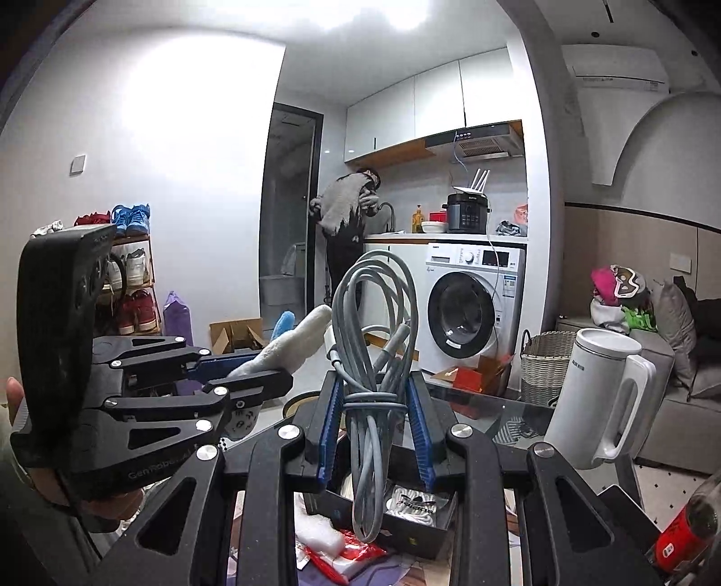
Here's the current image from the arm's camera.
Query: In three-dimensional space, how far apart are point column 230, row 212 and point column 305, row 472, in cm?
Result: That's roughly 165.1 cm.
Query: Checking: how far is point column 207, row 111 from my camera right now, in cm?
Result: Depth: 108.3 cm.
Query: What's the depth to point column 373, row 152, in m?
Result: 2.211 m.
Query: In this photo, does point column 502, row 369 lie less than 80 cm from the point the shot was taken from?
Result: nope
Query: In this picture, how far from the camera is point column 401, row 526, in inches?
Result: 8.7 in, roughly.
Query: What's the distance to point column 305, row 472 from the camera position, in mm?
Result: Its depth is about 66 mm.
